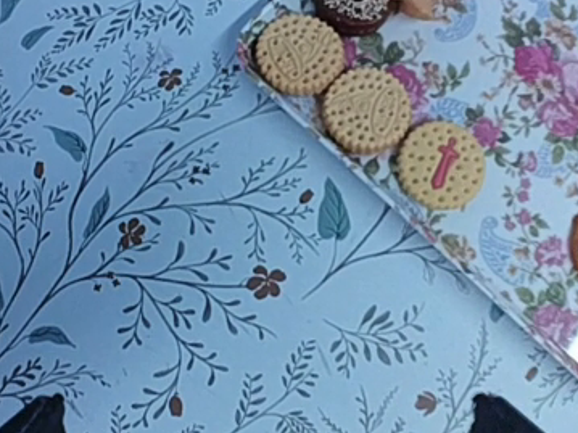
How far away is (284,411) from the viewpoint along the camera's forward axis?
268 millimetres

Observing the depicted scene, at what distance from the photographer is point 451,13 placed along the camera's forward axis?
12.01 inches

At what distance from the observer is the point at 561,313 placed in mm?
274

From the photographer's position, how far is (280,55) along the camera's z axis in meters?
0.288

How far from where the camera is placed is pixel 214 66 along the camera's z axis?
303 millimetres

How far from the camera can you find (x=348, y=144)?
11.04 inches

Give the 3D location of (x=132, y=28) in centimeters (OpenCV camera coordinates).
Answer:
(-9.4, -11.2, 30.7)

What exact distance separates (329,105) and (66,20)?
0.175 meters

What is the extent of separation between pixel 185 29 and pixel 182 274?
0.468 ft

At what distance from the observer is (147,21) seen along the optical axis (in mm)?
308

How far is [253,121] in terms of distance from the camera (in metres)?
0.296

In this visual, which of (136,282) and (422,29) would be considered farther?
(422,29)

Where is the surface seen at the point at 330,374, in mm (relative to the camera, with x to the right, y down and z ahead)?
(21, 80, 271)

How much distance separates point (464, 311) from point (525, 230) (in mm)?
55

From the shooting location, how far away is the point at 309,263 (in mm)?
282

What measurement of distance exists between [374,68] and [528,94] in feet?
0.313

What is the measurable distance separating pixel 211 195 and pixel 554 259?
0.190m

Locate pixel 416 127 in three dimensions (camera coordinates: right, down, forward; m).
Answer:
(0.069, -0.047, 0.291)

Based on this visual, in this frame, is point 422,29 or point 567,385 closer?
point 567,385

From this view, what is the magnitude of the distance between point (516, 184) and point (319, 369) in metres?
0.144
